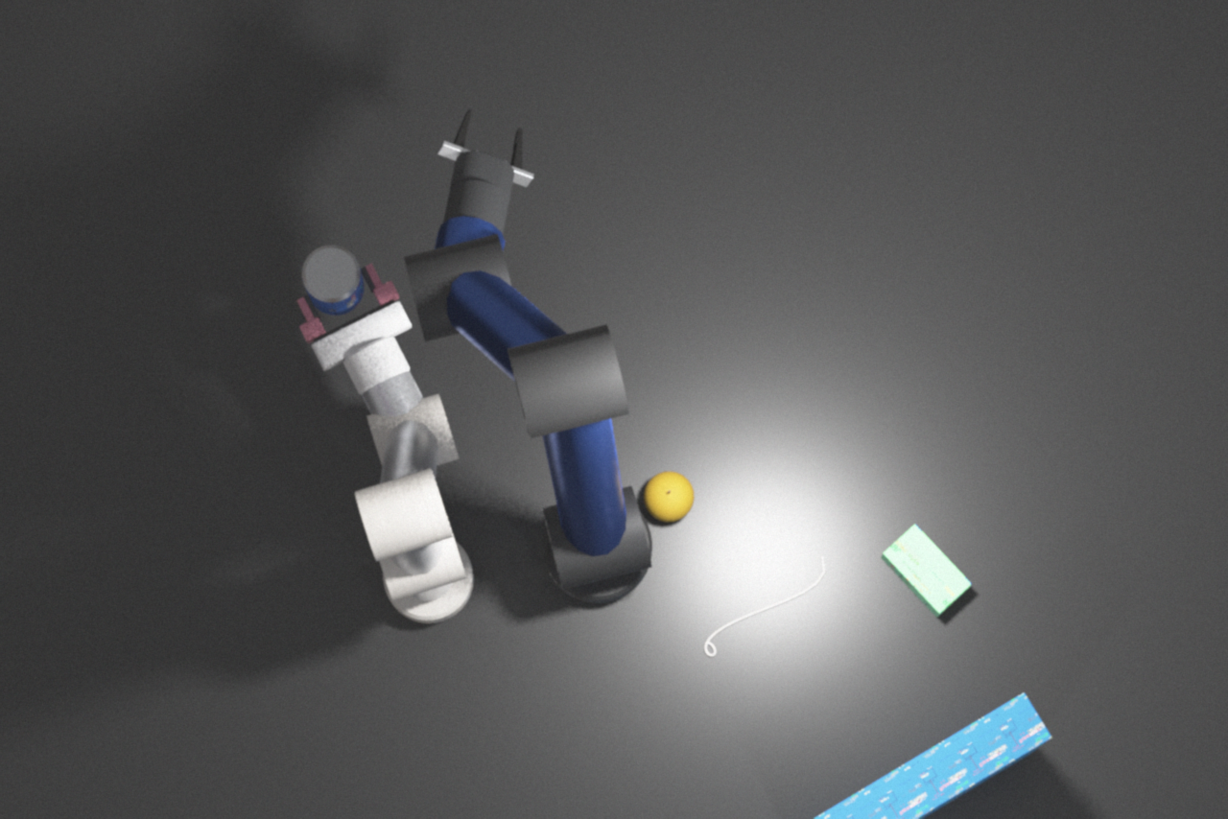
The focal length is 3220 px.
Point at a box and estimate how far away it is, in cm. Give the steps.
Location: (926, 571)
Edge pixels: (897, 540), (954, 600)
Size in the image = sqrt((954 - 897)^2 + (600 - 540)^2) = 83 px
Actual size: about 9.7 cm
Distance from the camera = focal length * actual size / size in the image = 3220 * 9.7 / 83 = 376.3 cm
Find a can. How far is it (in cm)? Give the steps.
Location: (333, 280)
Edge pixels: (306, 289), (360, 271)
Size in the image = sqrt((360 - 306)^2 + (289 - 271)^2) = 57 px
Actual size: about 6.4 cm
Distance from the camera = focal length * actual size / size in the image = 3220 * 6.4 / 57 = 361.5 cm
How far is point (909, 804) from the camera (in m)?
3.555
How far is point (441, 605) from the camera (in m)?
3.760
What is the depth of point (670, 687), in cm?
377.6
